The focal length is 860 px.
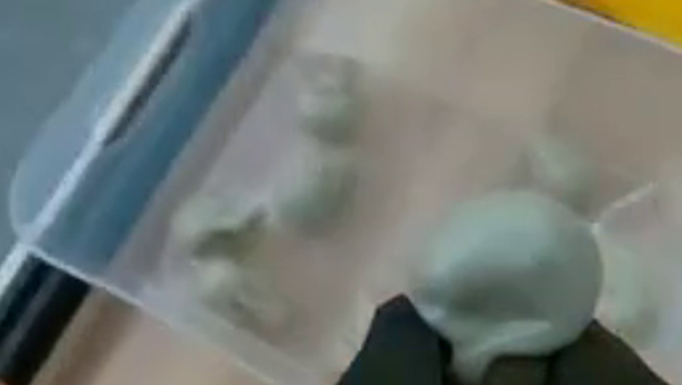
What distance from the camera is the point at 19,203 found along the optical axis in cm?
26.9

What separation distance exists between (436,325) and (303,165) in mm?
230

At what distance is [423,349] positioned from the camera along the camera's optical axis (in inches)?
3.62

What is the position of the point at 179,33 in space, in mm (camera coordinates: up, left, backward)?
(55, 56, -305)

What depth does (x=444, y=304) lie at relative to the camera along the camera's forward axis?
3.98 inches

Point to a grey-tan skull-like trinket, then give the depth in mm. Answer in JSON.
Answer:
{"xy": [510, 269], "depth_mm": 99}

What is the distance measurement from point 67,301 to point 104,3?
1.299 metres

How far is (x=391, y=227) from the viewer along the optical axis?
1.058ft

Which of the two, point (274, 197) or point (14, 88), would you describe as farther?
point (14, 88)

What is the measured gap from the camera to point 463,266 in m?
0.100

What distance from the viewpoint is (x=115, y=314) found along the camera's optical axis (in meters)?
0.340

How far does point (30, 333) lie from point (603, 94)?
232 millimetres

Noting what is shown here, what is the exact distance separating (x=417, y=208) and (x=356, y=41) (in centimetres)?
7.9

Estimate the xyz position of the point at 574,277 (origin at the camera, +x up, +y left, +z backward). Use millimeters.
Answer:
(-10, -28, -101)

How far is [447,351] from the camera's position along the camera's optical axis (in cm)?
9.8

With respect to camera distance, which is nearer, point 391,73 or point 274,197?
point 274,197

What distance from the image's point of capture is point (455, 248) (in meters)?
0.100

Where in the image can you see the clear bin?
(126, 152)
